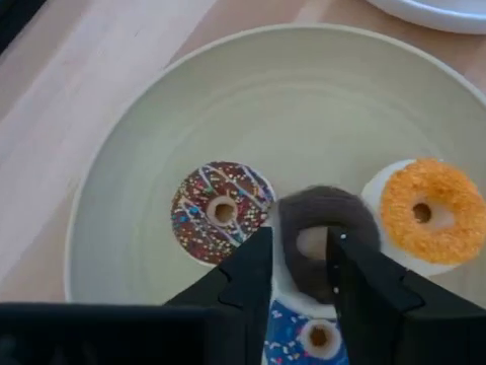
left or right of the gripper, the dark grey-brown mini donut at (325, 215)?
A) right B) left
A)
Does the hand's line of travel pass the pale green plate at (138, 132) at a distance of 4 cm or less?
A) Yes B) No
B)
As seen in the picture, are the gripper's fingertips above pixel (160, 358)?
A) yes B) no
A)
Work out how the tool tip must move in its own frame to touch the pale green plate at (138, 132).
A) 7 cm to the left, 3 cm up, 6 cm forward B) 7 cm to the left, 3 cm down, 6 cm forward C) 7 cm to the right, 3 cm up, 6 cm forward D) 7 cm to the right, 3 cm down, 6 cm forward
A)
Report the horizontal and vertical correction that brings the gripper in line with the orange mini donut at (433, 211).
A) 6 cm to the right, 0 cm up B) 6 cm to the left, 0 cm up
A)
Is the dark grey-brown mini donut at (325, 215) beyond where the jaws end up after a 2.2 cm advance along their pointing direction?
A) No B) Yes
A)
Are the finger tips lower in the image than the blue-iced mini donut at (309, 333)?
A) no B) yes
A)
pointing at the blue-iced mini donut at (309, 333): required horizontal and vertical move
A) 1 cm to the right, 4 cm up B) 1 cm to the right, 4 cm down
B)
